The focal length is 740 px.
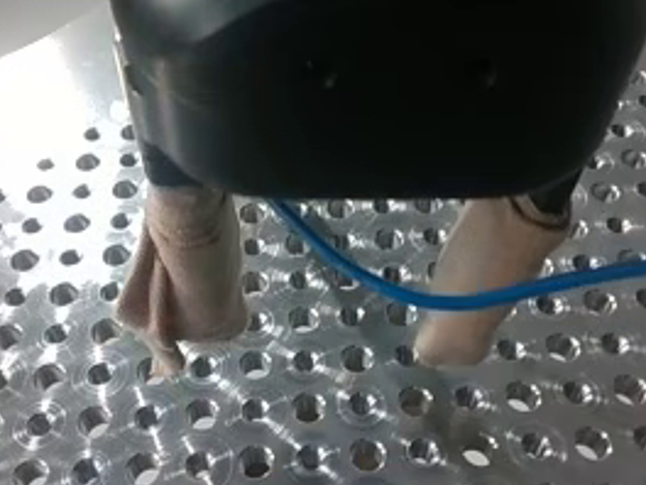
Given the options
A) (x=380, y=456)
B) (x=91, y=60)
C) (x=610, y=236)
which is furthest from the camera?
(x=91, y=60)

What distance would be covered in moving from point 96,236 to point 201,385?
0.221 ft

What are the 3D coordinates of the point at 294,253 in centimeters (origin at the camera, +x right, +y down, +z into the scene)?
(-0.9, 0.3, 23.2)

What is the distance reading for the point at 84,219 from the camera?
242mm

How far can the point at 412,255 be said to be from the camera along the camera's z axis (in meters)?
0.229

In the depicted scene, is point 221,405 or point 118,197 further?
point 118,197

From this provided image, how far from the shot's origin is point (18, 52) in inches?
11.77

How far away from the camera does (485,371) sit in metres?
0.202

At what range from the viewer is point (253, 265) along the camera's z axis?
22.7 cm

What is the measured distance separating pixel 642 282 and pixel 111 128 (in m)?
0.184

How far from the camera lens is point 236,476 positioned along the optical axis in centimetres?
18.4

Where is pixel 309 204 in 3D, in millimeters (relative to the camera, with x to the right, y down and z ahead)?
(-4, -12, 244)

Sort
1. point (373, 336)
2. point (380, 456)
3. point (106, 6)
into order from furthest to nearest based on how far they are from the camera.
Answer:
point (106, 6), point (373, 336), point (380, 456)

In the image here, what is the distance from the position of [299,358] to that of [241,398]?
20mm

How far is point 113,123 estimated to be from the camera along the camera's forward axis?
271mm

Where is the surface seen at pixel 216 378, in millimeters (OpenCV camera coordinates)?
(-29, 37, 202)

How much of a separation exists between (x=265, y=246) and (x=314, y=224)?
0.018 meters

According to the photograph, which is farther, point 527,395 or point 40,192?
point 40,192

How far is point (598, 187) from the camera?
0.248 m

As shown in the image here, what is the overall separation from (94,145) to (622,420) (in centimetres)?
19.1

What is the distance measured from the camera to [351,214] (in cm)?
24.0

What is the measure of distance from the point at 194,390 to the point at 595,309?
116mm

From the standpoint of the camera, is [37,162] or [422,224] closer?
[422,224]
